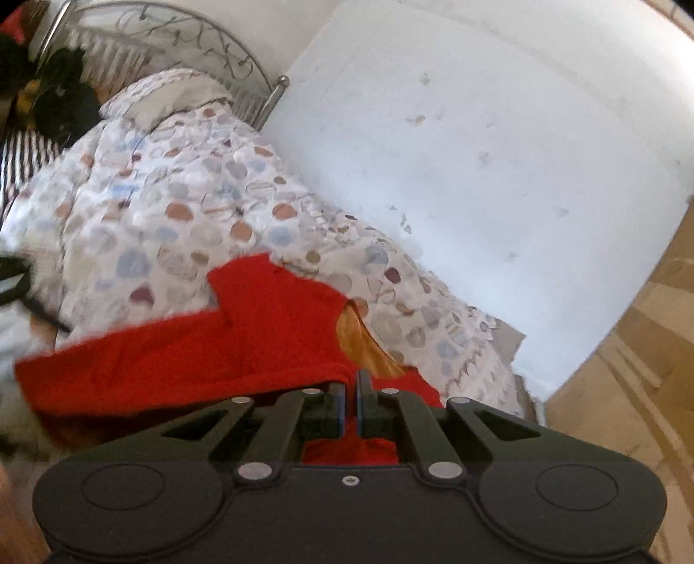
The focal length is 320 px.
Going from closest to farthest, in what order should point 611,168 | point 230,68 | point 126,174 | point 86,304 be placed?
point 86,304 → point 126,174 → point 611,168 → point 230,68

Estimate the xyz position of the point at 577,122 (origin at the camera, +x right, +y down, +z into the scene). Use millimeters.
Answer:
(1087, -852, 1100)

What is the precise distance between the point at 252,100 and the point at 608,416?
2363mm

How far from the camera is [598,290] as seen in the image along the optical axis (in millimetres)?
1179

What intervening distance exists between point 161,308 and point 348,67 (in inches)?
71.65

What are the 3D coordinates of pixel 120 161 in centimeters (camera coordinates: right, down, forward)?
(-65.2, -39.1, 68.2)

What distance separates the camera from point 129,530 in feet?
0.104

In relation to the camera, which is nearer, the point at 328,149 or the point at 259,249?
the point at 259,249

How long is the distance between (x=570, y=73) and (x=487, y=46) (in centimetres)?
46.3

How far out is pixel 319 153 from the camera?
1712 mm

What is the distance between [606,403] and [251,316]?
1.176 meters

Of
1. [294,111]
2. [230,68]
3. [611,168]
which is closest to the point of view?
[611,168]

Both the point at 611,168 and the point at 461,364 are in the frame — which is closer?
the point at 461,364

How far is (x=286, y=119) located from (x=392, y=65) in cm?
73.7

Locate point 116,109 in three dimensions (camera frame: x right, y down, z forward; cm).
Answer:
(-78.0, -62.9, 72.1)

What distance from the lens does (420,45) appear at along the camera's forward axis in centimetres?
136.2

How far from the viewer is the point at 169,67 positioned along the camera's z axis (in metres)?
1.095

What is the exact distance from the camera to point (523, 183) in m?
1.286

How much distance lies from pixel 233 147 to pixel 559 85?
1.536 m

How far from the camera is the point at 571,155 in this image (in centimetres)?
115.1

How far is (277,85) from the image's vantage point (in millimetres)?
1695

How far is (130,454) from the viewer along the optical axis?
0.052 metres

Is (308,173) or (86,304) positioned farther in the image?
(308,173)
